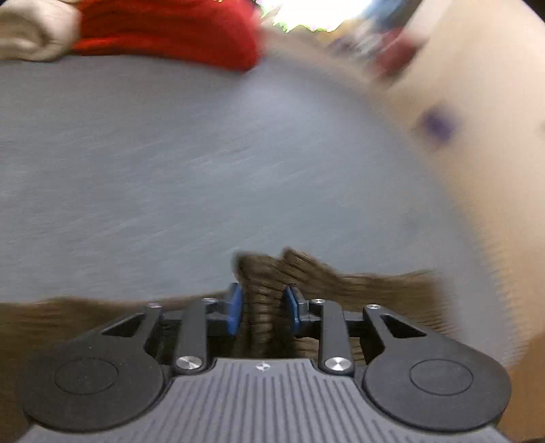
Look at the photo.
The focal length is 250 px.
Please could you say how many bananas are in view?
There are no bananas in view.
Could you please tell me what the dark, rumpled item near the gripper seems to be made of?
Soft fabric
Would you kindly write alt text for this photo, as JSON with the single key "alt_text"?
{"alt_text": "A black gripper close to dark, rumpled cloth on a grey-blue surface, with a blurred red item in the background."}
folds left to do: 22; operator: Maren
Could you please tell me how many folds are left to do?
22 folds
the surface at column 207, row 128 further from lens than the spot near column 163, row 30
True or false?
False
